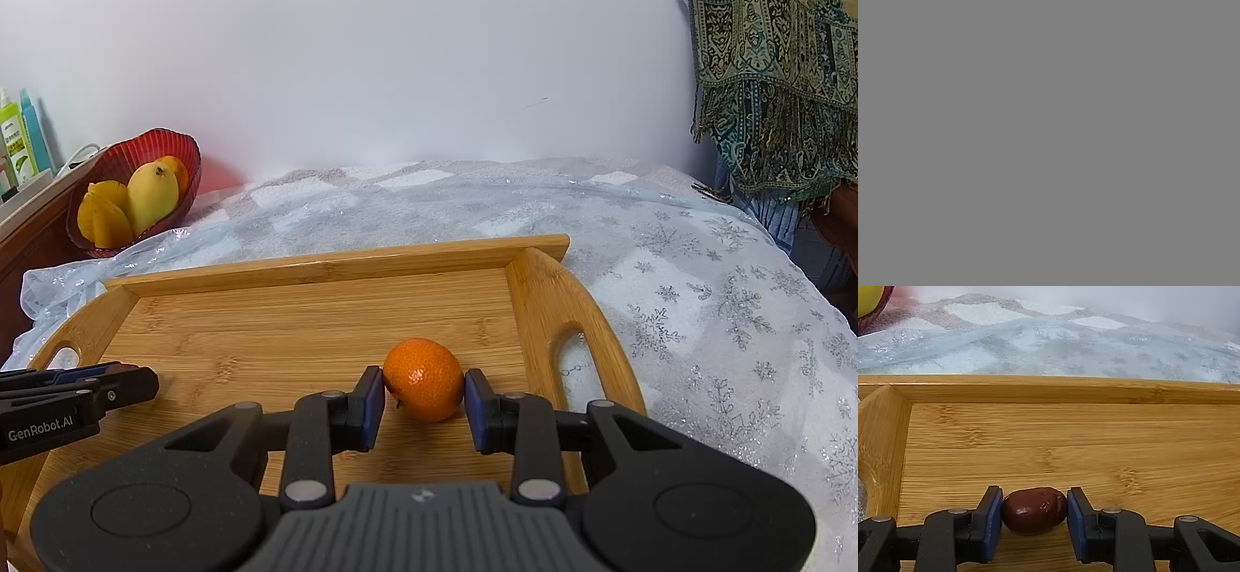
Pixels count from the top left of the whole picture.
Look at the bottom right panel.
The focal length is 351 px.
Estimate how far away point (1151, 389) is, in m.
0.265
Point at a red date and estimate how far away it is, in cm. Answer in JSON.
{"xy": [1034, 511], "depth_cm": 14.0}
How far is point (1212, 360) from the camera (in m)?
0.410
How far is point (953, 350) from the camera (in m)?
0.320
